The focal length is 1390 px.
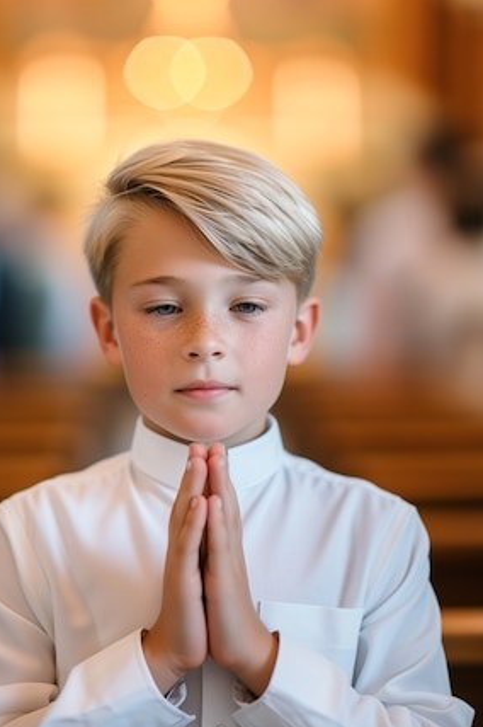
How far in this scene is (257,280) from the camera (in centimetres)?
130

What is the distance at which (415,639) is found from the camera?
1.31 metres

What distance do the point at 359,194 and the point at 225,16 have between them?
187 cm

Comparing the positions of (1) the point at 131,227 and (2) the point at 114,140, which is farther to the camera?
(2) the point at 114,140

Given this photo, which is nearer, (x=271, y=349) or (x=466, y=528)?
(x=271, y=349)

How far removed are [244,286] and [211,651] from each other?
0.33 meters

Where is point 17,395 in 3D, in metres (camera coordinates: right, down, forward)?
(-0.92, 0.13, 5.69)

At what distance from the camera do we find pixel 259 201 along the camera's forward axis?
4.21 ft

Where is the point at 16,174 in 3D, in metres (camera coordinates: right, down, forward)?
(-1.87, -1.57, 11.48)

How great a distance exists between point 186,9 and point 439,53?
83.3 inches

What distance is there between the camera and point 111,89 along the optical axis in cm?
1145

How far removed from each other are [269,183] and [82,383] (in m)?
5.68

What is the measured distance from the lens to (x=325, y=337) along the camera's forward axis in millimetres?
10364

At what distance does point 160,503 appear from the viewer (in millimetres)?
1361

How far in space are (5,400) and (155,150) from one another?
4.13 m

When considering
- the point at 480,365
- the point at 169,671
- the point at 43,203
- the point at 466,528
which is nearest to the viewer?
the point at 169,671

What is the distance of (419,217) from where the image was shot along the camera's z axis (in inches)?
228

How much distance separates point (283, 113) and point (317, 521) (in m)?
10.4

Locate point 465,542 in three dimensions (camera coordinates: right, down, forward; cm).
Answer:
(41, 32, 254)

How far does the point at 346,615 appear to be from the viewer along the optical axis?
1.29 meters

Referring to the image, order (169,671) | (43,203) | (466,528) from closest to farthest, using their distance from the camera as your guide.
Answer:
(169,671) → (466,528) → (43,203)

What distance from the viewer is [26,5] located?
1143 centimetres

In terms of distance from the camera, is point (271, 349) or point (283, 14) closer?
point (271, 349)
